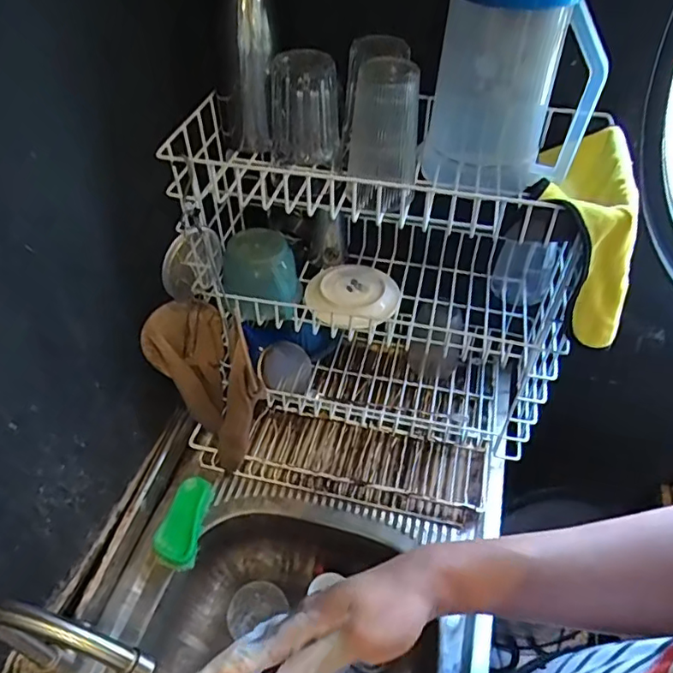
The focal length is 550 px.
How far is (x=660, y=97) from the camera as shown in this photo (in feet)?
2.264

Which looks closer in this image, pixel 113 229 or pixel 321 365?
pixel 113 229

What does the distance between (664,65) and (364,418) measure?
0.601 m

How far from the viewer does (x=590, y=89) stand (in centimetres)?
58.6

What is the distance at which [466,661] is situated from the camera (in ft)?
2.170

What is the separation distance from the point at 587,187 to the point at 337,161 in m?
0.309

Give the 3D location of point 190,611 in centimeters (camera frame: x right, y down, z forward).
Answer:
(-21.3, 40.2, 80.6)

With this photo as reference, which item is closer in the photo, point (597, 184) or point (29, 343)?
point (29, 343)

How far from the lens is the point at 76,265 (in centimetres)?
54.7

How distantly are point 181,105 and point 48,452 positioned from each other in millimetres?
416

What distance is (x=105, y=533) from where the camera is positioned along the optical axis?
70.0 centimetres

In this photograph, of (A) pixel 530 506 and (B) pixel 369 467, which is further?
(A) pixel 530 506

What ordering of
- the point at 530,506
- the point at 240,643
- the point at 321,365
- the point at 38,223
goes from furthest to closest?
the point at 530,506 → the point at 321,365 → the point at 38,223 → the point at 240,643

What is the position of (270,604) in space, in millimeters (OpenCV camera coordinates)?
(-94, 385, 794)

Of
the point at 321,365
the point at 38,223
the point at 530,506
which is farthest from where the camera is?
the point at 530,506

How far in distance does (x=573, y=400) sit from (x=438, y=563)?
703 millimetres

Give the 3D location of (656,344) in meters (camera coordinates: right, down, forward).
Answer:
(0.519, 0.013, 0.896)

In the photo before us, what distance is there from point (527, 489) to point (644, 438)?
23.4cm

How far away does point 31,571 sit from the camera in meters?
0.574

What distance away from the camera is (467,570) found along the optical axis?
392 mm

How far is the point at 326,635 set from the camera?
36.6cm

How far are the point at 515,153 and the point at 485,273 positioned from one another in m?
0.175

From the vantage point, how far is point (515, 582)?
393 millimetres
